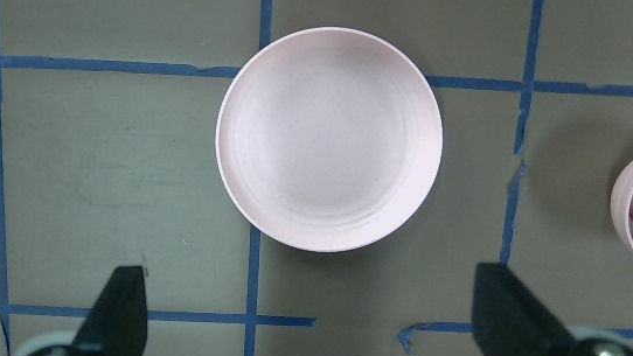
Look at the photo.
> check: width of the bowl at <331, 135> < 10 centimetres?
No
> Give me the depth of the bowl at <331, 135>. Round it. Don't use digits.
Fifty centimetres
